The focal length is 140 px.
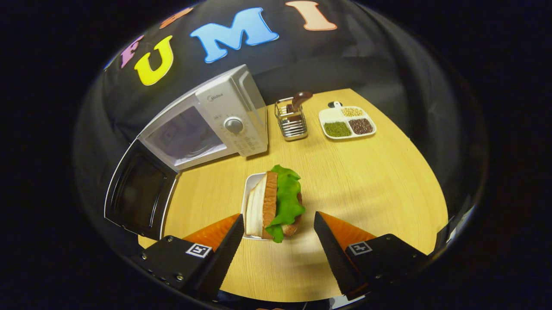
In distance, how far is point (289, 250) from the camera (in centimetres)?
20.7

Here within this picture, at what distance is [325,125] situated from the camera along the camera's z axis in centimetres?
37.6

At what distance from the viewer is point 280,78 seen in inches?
19.29

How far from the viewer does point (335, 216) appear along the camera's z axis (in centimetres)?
22.5

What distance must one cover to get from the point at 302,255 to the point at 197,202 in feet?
1.099

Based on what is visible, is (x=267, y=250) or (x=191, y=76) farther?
(x=191, y=76)

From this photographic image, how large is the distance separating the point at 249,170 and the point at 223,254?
1.000 ft

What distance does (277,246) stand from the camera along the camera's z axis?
0.220 metres

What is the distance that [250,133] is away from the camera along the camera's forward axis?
32.0 cm

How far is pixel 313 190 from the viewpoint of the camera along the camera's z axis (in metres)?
0.277

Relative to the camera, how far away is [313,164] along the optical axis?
320mm

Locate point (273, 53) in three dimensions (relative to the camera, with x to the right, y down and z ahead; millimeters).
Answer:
(-15, -486, 409)

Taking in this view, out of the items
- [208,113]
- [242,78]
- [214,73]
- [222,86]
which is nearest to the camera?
[222,86]

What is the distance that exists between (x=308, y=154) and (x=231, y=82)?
26.1cm

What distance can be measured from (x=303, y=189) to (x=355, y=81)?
0.608m

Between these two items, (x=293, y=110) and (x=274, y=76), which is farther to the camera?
(x=274, y=76)

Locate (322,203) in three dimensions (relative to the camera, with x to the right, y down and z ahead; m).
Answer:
(0.091, 0.104, 0.252)

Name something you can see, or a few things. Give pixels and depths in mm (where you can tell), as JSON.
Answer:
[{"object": "wooden table", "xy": [366, 181], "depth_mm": 248}, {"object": "wire holder", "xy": [291, 120]}, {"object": "small white plate", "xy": [248, 187]}, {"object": "sandwich", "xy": [276, 204]}]
